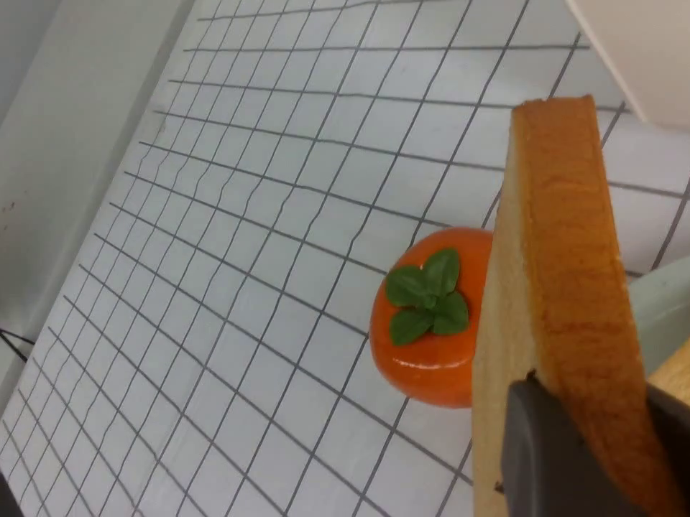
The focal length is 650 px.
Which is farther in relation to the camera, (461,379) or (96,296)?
(96,296)

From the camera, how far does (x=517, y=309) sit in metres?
0.124

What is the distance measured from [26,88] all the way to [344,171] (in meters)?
1.156

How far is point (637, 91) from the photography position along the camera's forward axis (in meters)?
0.250

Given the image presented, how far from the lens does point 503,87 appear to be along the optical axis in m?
0.385

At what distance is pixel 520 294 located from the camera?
122 millimetres

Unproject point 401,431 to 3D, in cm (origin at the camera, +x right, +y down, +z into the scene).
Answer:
(3.0, 9.4, 35.2)

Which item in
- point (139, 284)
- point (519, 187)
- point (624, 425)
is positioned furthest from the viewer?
point (139, 284)

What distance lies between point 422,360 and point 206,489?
24.2cm

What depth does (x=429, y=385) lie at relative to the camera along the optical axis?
286 mm

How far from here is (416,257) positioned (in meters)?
0.312

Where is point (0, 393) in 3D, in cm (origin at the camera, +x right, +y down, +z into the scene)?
(-44.9, 17.6, 83.7)

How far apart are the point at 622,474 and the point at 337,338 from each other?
0.328 metres

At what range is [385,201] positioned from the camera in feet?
1.394

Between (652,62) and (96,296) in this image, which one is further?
(96,296)

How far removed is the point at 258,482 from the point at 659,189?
29.1 centimetres

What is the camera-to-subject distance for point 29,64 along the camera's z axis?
1418 millimetres

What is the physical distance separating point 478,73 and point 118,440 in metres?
0.420

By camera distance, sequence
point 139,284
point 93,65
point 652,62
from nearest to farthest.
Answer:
point 652,62, point 139,284, point 93,65

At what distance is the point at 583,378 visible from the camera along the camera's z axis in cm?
9.8

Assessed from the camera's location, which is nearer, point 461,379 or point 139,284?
point 461,379

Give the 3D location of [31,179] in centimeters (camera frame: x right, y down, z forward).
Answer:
(-53.0, -13.3, 109.2)

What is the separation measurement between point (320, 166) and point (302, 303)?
0.356 ft
